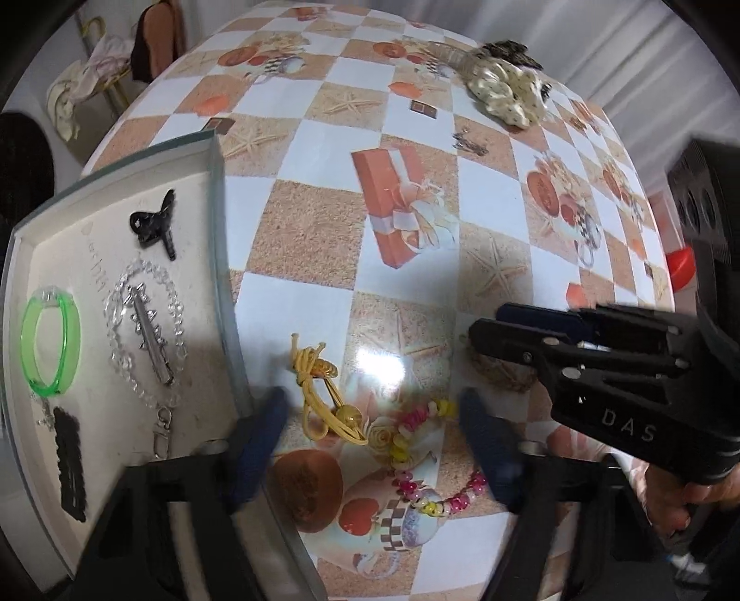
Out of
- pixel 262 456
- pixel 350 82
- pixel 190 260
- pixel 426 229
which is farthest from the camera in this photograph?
pixel 350 82

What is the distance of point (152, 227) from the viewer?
12.0 centimetres

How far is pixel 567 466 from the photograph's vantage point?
2.38 inches

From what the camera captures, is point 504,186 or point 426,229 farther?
point 504,186

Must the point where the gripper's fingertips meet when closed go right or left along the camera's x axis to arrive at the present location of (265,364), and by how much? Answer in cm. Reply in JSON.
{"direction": "left", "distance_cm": 5.6}

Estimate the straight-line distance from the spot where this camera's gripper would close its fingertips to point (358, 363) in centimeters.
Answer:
2.4

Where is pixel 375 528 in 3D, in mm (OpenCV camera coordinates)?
(1, 122, 132)

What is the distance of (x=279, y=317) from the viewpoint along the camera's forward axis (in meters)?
0.15

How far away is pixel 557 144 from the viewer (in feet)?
0.82

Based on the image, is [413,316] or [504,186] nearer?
[413,316]

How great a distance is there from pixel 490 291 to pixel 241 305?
153 millimetres

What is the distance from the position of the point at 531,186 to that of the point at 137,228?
302mm

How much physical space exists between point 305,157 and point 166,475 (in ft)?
0.64

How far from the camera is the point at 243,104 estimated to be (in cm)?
17.1

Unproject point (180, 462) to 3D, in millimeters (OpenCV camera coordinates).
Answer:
(-58, 44, 63)

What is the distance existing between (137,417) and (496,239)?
0.26 metres

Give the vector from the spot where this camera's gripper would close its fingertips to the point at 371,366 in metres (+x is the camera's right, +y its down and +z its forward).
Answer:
(-0.001, -0.007, 0.021)

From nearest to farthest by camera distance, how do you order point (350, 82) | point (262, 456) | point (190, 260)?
point (262, 456) → point (190, 260) → point (350, 82)

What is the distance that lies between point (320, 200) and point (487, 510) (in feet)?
0.75

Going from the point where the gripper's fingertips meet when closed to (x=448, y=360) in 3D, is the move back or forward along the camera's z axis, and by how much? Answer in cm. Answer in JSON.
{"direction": "forward", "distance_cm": 3.1}

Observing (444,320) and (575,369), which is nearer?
(575,369)

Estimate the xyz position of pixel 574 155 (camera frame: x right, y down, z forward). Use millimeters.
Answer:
(257, -206, 255)

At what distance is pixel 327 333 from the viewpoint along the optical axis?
5.93 inches

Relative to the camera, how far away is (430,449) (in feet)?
0.49

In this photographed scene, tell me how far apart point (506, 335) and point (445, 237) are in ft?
0.27

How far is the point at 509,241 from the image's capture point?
0.19 metres

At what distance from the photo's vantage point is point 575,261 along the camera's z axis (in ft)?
0.67
